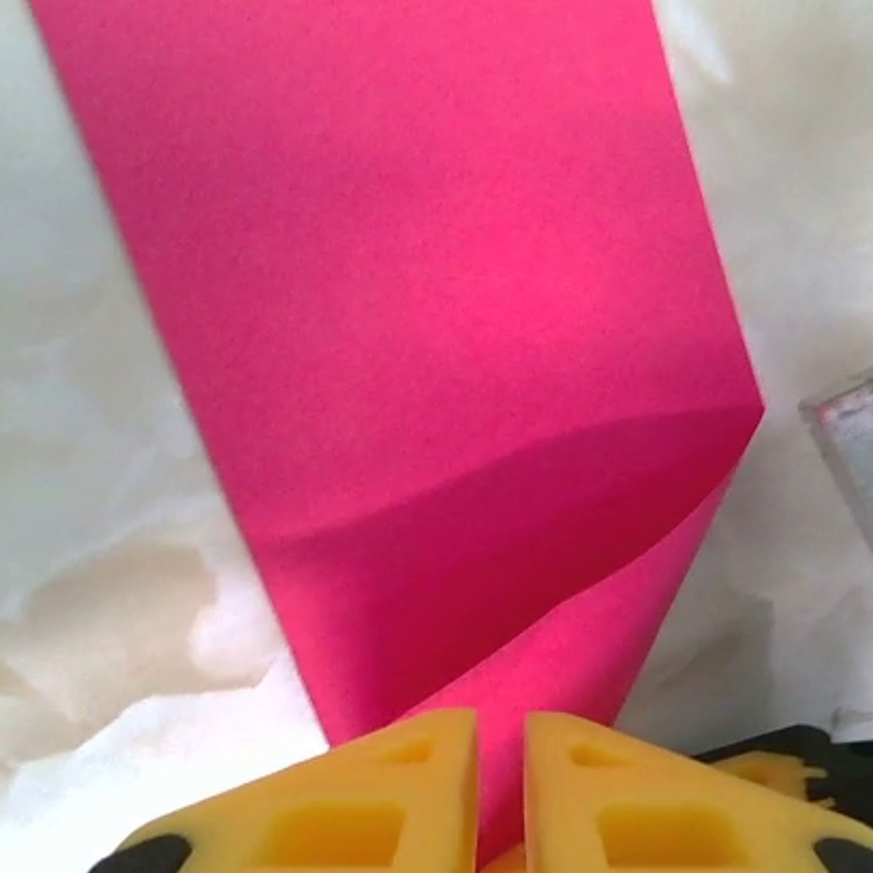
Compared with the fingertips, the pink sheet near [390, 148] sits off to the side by 0.7 in left.
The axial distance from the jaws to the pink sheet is 2.7 in.
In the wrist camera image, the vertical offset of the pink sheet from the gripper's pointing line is 2.2 in up.
